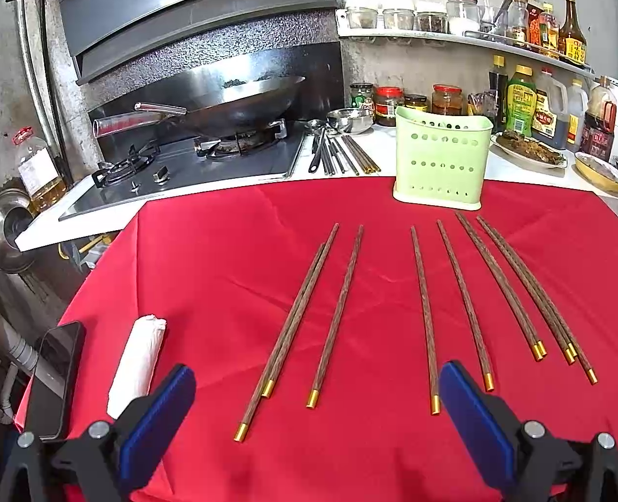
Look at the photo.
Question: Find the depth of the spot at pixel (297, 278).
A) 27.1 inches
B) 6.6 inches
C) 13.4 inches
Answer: C

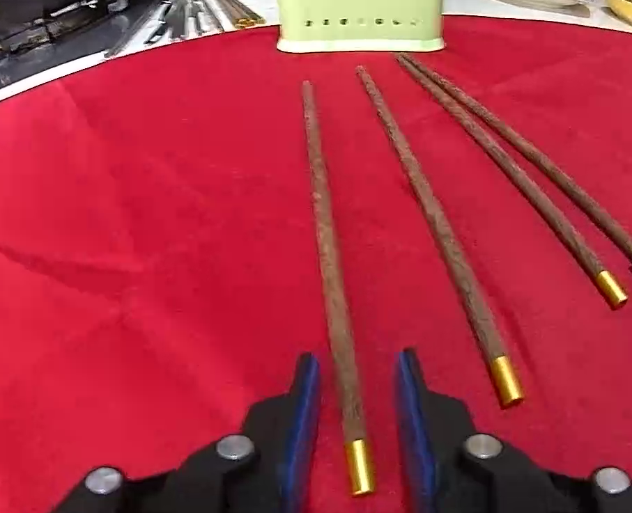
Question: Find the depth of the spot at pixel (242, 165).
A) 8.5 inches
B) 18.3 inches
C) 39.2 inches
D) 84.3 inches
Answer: A

